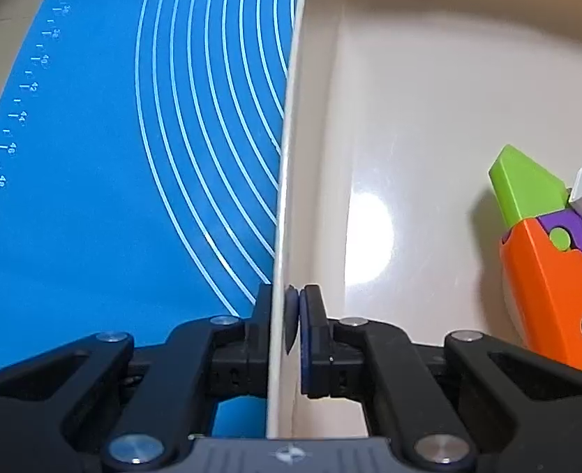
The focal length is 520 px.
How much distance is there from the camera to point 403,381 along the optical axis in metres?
0.08

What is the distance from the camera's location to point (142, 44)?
271mm

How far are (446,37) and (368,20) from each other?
0.05m

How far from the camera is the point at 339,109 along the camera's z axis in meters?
0.25

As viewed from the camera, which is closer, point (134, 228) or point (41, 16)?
point (134, 228)

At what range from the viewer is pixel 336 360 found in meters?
0.10

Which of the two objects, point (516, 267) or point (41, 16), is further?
point (41, 16)

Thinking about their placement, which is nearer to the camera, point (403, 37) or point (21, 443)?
point (21, 443)

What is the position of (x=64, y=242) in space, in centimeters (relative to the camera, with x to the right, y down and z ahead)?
(-10.8, 0.5, 23.2)

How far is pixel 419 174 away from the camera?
24.2 cm

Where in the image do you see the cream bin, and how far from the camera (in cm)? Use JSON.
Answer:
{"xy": [500, 52], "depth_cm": 26.5}

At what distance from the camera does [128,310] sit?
0.22 meters

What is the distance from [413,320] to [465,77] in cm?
13.4

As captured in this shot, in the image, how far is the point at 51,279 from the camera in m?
0.23

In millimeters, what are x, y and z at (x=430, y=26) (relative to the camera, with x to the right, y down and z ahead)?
(79, -117, 270)

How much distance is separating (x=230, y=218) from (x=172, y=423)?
0.17m

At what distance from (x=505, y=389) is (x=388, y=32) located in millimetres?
238

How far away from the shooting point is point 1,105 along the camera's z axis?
25.8cm
